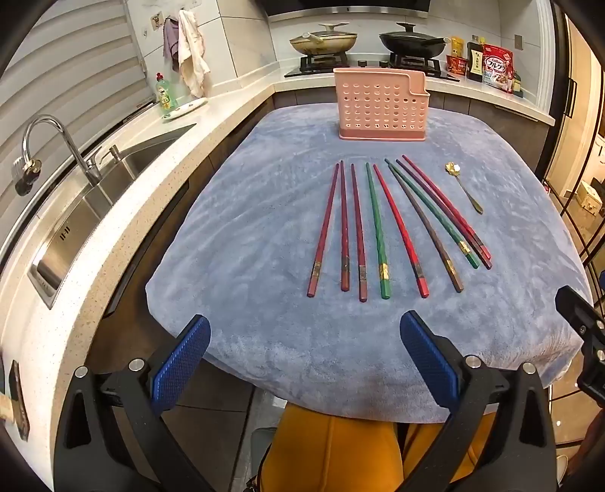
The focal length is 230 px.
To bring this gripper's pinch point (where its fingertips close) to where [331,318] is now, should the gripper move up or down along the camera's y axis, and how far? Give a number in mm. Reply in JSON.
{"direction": "down", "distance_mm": 35}

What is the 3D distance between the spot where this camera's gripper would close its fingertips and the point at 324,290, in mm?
106

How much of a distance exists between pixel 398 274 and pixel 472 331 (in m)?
0.10

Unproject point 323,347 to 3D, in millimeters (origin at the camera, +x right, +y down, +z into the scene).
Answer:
(19, 93, 197)

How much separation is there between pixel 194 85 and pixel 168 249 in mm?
850

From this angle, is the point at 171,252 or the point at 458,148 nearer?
the point at 171,252

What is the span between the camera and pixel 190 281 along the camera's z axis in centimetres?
26.5

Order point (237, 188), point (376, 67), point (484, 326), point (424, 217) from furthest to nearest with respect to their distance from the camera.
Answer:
point (376, 67), point (237, 188), point (424, 217), point (484, 326)

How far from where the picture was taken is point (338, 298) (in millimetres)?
226

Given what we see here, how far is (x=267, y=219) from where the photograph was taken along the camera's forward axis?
0.31 m

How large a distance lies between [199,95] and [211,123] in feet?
1.61

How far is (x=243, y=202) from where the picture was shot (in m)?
0.34

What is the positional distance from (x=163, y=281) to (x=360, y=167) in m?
0.34

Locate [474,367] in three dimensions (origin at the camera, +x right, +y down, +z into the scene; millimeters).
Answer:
(62, 44, 58)

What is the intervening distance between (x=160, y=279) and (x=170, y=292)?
0.100 feet

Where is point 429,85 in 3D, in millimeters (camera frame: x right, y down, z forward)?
(468, -593, 614)

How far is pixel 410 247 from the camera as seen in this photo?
24.4 cm

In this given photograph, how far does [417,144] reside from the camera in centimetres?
39.8

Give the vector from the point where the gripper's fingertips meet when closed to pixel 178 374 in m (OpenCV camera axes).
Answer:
(-0.049, 0.016, -0.059)

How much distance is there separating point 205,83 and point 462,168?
3.236ft

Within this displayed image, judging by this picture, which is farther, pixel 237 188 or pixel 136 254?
pixel 237 188

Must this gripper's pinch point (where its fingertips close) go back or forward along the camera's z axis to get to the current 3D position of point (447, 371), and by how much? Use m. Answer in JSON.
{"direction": "back", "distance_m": 0.069}

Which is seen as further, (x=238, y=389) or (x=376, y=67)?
(x=376, y=67)

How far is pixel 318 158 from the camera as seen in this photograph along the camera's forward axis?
0.39 meters

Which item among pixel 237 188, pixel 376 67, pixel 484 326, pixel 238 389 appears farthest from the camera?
pixel 376 67

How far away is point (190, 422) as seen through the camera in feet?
1.27

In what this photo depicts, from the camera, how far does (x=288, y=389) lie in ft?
0.64
